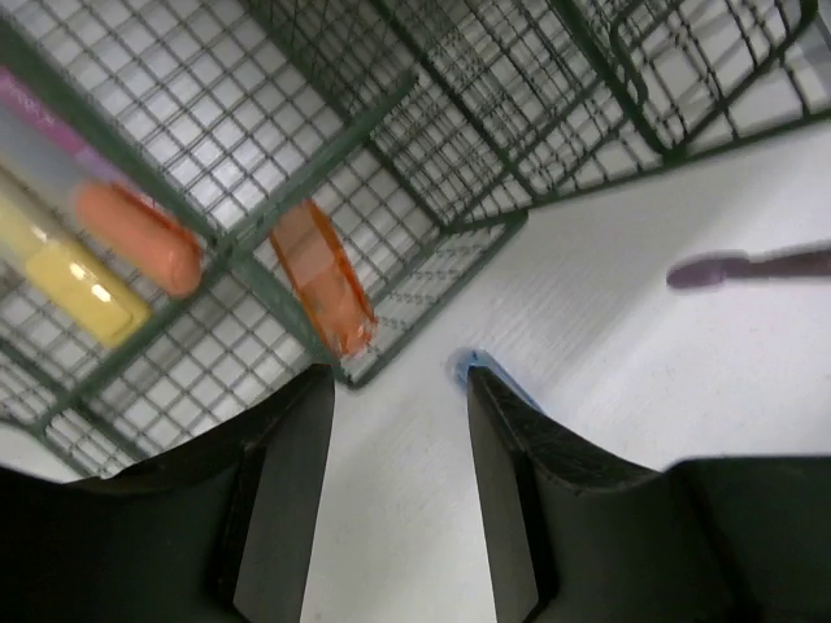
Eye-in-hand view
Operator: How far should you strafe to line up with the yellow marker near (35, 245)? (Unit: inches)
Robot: 5.4 left
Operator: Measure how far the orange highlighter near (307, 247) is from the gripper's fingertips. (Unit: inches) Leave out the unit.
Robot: 3.2
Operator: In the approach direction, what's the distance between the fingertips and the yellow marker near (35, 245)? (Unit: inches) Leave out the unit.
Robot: 2.3
